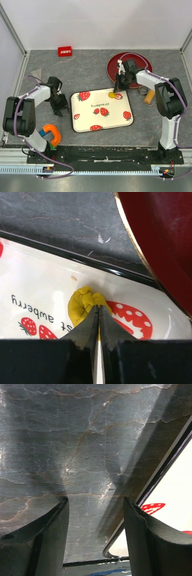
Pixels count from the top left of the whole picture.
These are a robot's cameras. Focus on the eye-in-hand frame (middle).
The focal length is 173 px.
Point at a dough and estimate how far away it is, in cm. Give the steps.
Pixel: (81, 303)
Opposite edges: (67, 310), (104, 297)
Apparent size = sqrt((104 - 67)^2 + (310 - 297)^2) = 39 px
True size: about 3.8 cm
Depth = focal length * true size / apparent size = 173 * 3.8 / 39 = 16.9 cm
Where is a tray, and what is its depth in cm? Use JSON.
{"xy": [32, 282], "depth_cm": 21.1}
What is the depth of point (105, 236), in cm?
14.4
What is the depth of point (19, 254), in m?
0.200
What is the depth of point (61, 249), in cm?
16.6
